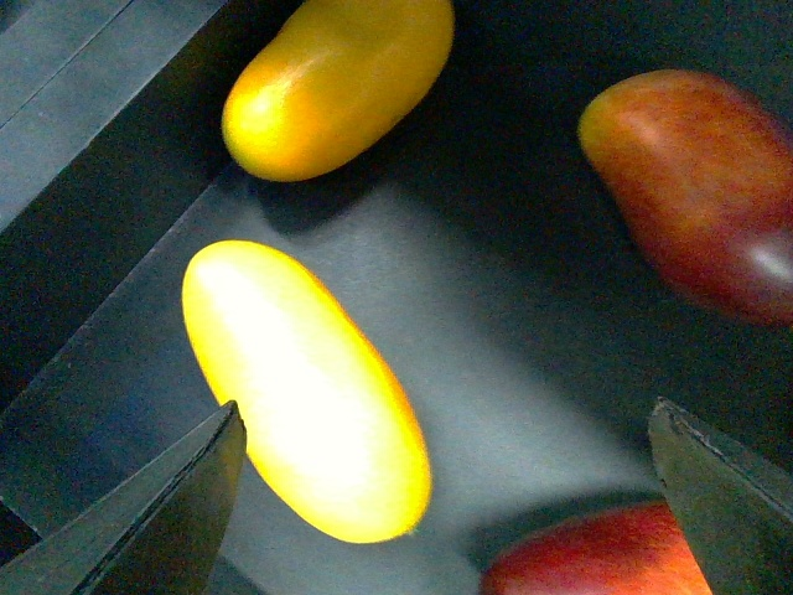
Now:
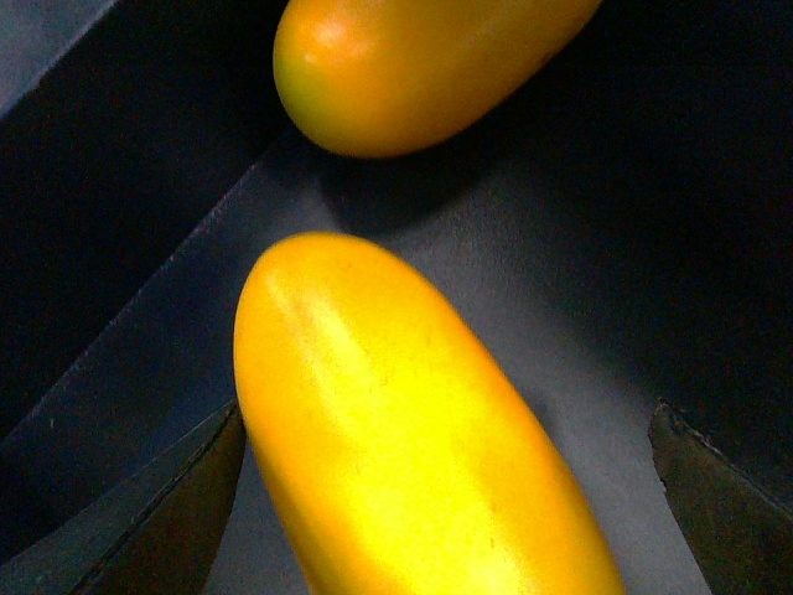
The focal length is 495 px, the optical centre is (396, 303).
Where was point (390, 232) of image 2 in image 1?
[304, 229]
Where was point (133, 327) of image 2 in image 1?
[123, 302]
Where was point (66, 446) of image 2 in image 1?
[76, 387]
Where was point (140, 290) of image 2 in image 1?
[127, 275]
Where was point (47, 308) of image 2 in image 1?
[67, 285]
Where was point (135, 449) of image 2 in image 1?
[128, 386]
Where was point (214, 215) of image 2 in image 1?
[181, 220]
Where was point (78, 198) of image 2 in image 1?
[94, 210]
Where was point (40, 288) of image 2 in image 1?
[65, 270]
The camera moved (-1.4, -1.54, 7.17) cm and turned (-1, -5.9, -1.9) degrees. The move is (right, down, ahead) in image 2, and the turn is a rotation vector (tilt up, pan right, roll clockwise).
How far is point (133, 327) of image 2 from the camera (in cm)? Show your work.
In image 1: (123, 302)
Lens distortion: small
Corrected for the turn = (123, 302) rotated by (1, 5.9, 1.9) degrees = (186, 286)
Parallax in x = 186 - 133 = 53 px
Pixels from centre = 186 - 396 = -210 px
Depth = (focal length × move right - pixels from centre × move ahead) / parallax = (495 × (-1.4) - (-210) × 7.17) / 53 = (-693 - (-1505.7)) / 53 = 812.7 / 53 = 15.3 cm
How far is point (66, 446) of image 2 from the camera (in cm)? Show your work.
In image 1: (76, 387)
Lens distortion: small
Corrected for the turn = (76, 387) rotated by (1, 5.9, 1.9) degrees = (142, 364)
Parallax in y = 364 - 446 = -82 px
Pixels from centre = 364 - 303 = 61 px
Depth = (focal length × move down - pixels from centre × move ahead) / parallax = (495 × (-1.54) - 61 × 7.17) / (-82) = (-762.3 - 437.37) / (-82) = -1199.67 / (-82) = 14.6 cm
